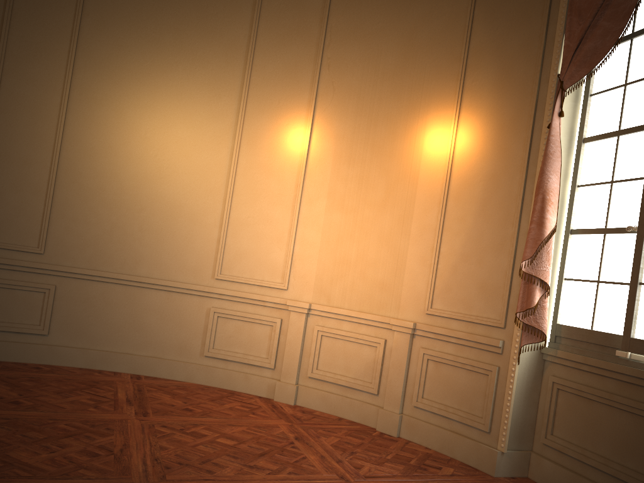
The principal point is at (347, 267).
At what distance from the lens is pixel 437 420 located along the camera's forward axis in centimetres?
411

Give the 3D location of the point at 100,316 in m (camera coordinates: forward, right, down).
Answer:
(5.08, -2.25, 0.44)

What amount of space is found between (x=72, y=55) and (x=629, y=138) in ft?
15.1

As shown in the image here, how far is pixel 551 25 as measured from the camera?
12.5ft

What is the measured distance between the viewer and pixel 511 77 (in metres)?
4.00

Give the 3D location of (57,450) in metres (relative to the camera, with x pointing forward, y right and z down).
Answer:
(3.01, -1.57, 0.99)

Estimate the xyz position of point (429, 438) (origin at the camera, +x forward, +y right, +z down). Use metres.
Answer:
(4.10, 0.60, 1.26)

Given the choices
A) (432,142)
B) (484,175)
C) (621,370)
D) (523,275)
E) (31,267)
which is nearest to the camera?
(621,370)

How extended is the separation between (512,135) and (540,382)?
5.66 ft

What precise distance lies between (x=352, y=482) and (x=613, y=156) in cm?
256

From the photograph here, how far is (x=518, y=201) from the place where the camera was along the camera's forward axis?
380cm

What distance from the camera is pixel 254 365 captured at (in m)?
5.01

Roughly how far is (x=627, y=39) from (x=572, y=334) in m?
1.90

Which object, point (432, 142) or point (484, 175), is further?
point (432, 142)

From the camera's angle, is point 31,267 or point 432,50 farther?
point 31,267

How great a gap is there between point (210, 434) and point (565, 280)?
2.56 m

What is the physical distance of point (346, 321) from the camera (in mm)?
4708

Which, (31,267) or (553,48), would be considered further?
(31,267)

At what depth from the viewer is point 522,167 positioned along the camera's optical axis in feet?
12.5

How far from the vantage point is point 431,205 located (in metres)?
4.37

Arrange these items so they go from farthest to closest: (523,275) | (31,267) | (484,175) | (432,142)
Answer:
(31,267) > (432,142) > (484,175) > (523,275)

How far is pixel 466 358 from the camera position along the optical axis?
3972mm

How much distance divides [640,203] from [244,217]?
3226 mm
